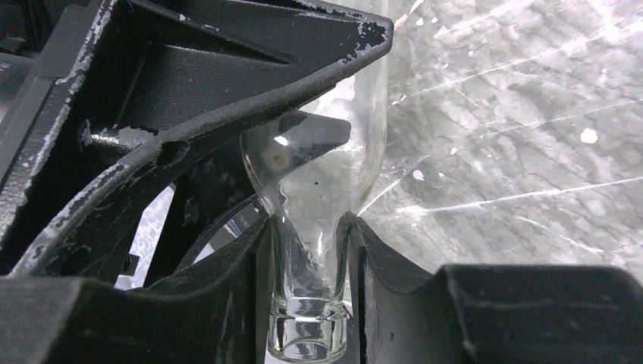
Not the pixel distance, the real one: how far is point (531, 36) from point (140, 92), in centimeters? ~18.5 cm
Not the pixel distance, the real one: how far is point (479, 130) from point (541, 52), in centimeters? ~5.0 cm
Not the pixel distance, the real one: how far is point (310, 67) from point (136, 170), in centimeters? ~5.4 cm
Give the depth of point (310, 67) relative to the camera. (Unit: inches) ~3.8 in
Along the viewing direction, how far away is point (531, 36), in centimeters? ~17.1 cm
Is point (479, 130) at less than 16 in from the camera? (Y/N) Y
